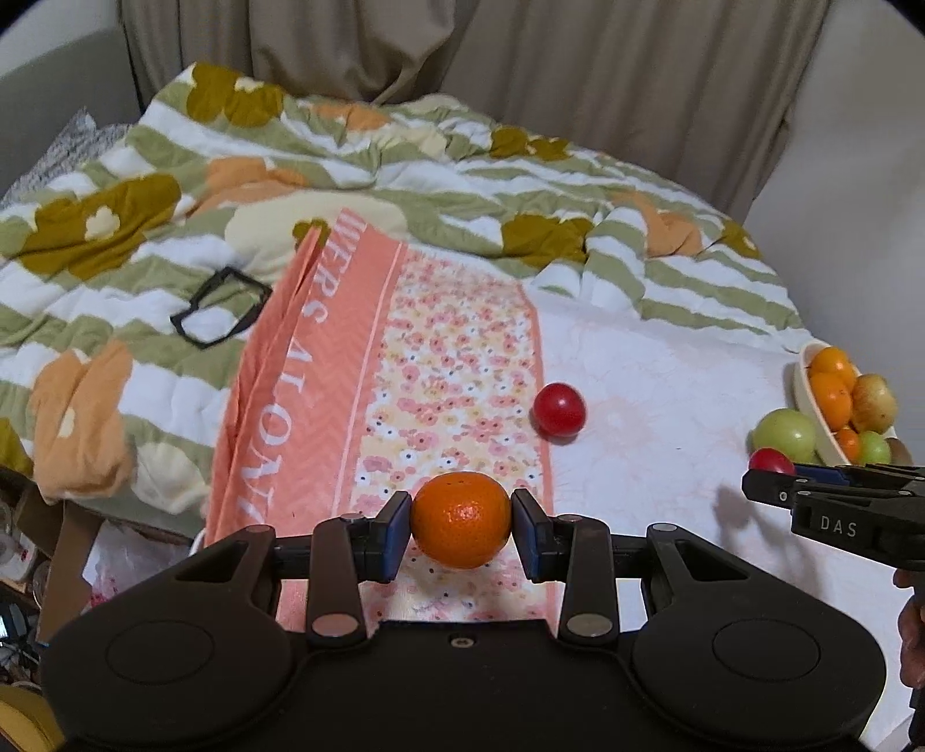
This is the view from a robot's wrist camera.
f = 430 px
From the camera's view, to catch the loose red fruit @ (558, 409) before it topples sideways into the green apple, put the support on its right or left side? right
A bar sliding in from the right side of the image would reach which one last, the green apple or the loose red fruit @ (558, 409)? the loose red fruit
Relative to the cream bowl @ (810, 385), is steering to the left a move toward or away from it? away from
